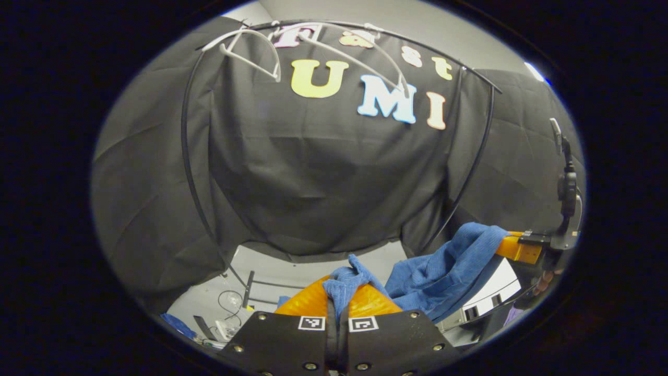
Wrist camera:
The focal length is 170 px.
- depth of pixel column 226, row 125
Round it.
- 65 cm
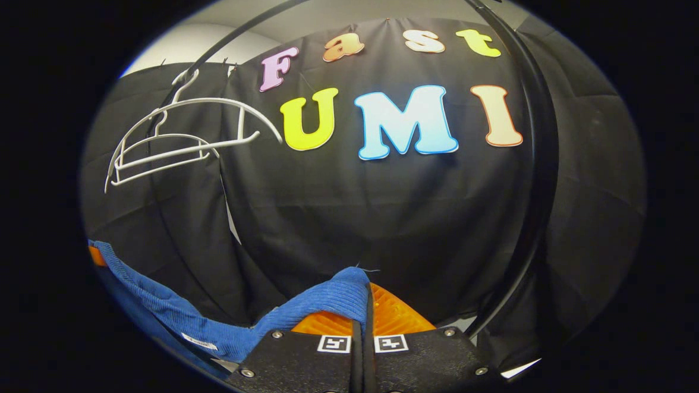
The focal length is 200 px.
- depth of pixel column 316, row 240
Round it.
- 75 cm
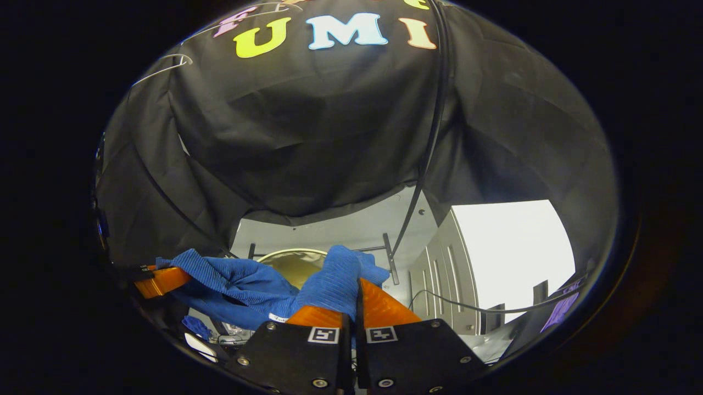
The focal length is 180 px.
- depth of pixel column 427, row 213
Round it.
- 103 cm
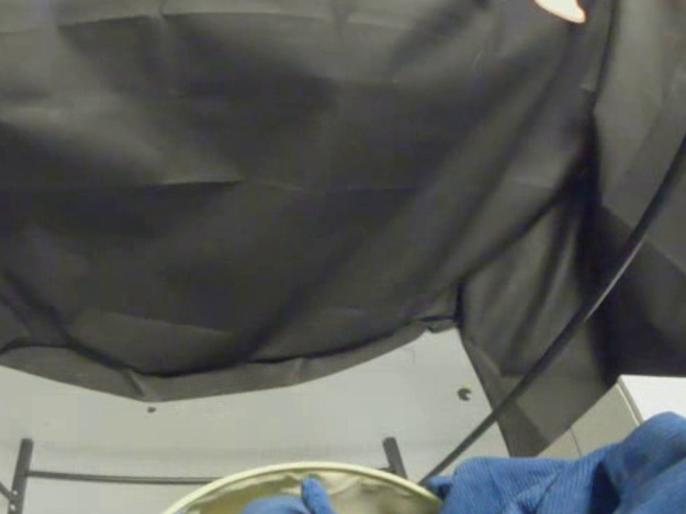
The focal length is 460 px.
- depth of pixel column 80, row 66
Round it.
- 52 cm
